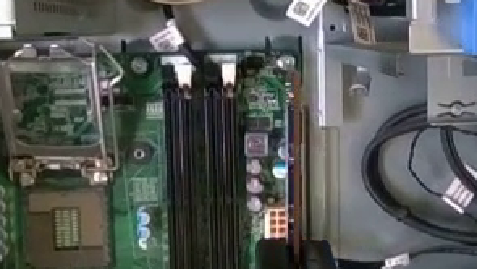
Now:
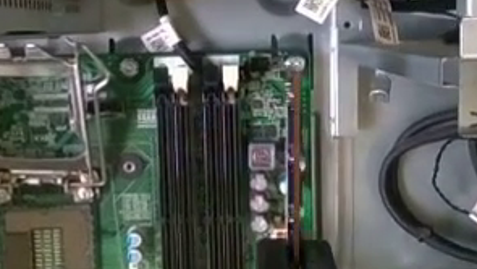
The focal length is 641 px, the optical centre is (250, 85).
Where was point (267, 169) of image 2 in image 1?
[261, 155]
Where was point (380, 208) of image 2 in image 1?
[363, 191]
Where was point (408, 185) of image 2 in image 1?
[387, 171]
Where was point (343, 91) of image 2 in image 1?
[329, 87]
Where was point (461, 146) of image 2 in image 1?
[433, 135]
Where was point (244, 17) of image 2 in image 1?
[241, 20]
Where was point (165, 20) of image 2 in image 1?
[171, 23]
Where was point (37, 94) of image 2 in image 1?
[58, 89]
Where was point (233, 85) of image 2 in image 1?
[231, 80]
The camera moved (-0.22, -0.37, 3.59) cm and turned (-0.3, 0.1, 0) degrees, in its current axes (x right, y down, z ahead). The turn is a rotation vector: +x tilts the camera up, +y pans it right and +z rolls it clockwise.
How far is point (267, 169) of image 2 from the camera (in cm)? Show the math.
Match in image 1: (261, 155)
Lens distortion: small
With the camera's turn undone = (261, 155) rotated by (0.3, -0.1, 0) degrees = (260, 152)
Parallax in y = 152 - 169 = -17 px
Pixels from centre = 152 - 85 = 67 px
Depth = (focal length * move down - pixels from centre * move ahead) / parallax = (641 * (-0.37) - 67 * 3.59) / (-17) = (-237.17 - 240.53) / (-17) = -477.7 / (-17) = 28.1 cm
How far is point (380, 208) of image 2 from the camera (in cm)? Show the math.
Match in image 1: (363, 191)
Lens distortion: small
With the camera's turn undone = (363, 191) rotated by (0.3, -0.1, 0) degrees = (362, 188)
Parallax in y = 188 - 208 = -20 px
Pixels from centre = 188 - 85 = 103 px
Depth = (focal length * move down - pixels from centre * move ahead) / parallax = (641 * (-0.37) - 103 * 3.59) / (-20) = (-237.17 - 369.77) / (-20) = -606.94 / (-20) = 30.3 cm
